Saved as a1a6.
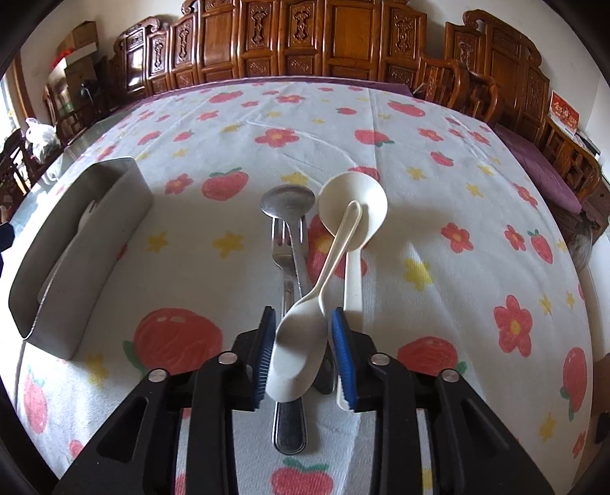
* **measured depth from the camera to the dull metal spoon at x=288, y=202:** 0.18 m
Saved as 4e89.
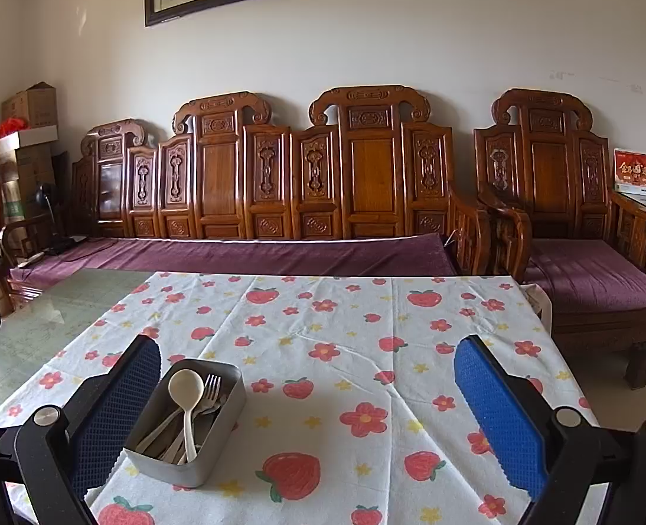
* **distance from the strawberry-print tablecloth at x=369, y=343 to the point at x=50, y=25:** 2.71 m
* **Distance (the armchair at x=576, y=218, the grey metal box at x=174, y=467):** 1.69 m
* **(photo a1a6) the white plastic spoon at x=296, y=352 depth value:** 0.12 m
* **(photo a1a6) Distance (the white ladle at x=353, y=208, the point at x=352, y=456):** 0.17 m
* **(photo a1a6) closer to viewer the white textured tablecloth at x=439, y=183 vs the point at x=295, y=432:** The point at x=295, y=432
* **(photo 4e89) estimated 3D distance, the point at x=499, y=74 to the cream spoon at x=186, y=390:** 1.65 m
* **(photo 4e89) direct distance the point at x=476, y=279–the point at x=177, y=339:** 0.73 m
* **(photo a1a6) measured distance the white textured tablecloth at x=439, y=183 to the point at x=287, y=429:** 0.27 m
